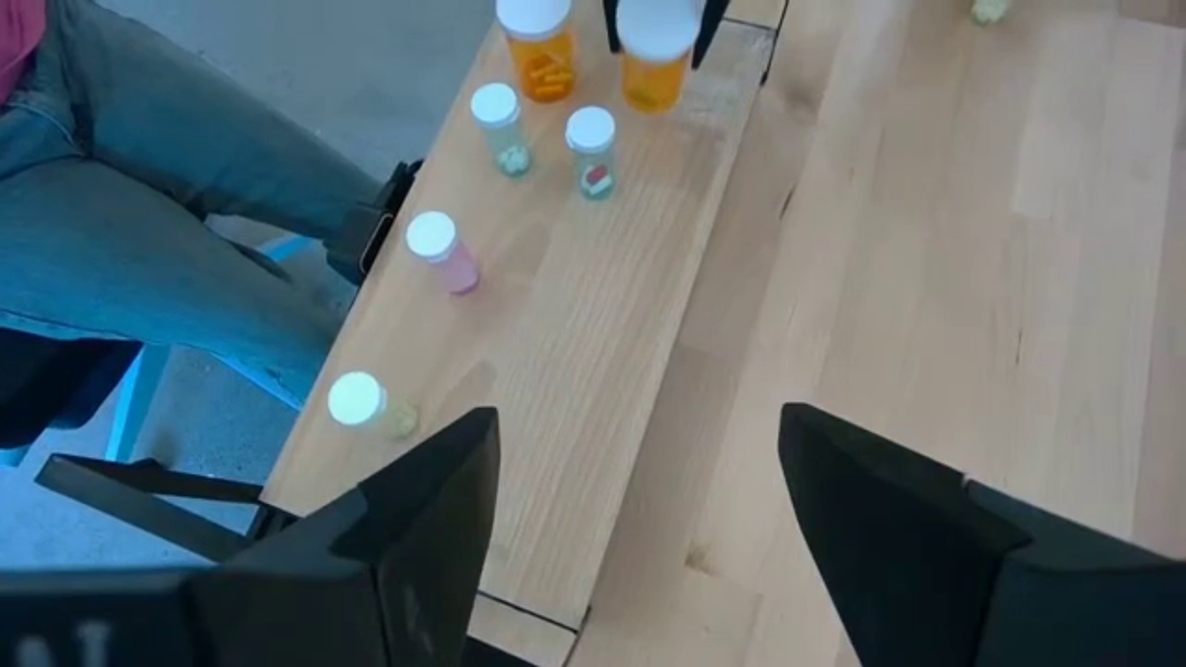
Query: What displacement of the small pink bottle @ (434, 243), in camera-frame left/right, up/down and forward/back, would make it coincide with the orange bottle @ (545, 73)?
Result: 5.2 centimeters right, 12.1 centimeters up, 7.3 centimeters forward
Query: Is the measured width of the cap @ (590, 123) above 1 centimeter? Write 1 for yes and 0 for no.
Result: 1
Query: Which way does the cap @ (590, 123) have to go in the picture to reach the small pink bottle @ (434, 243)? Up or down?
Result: Down
